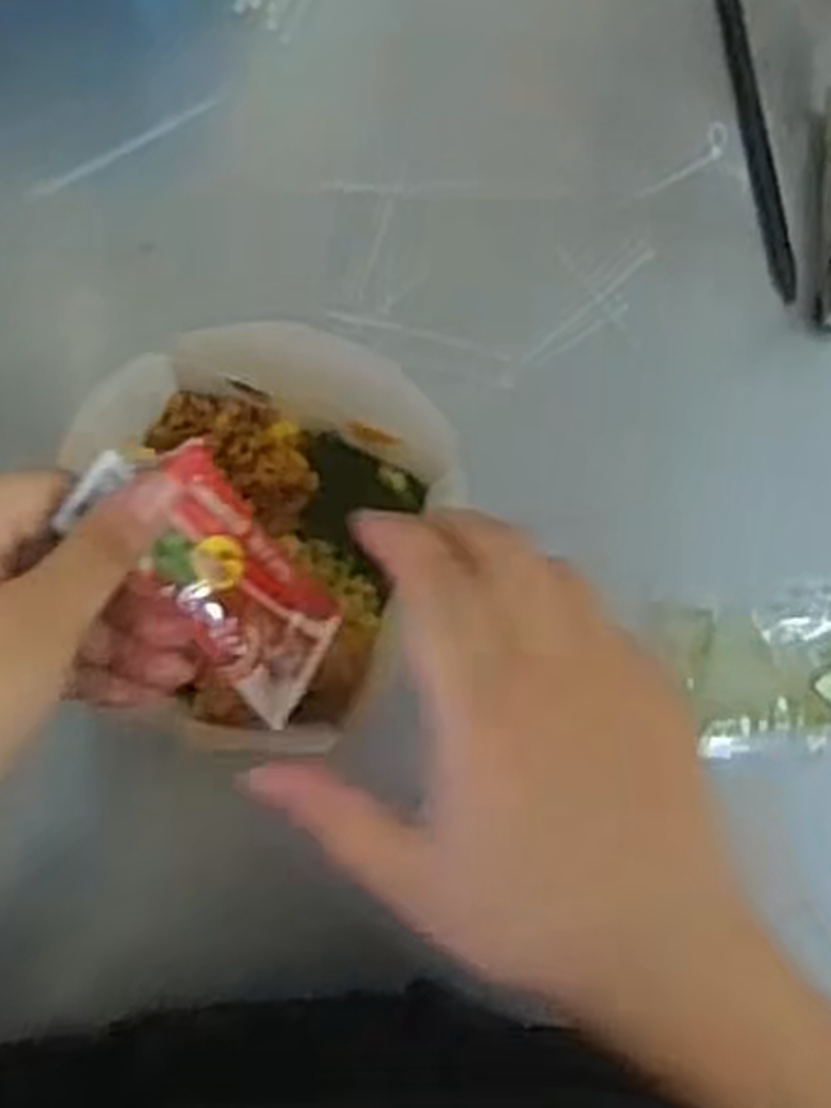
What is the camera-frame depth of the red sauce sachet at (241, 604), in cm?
39.8
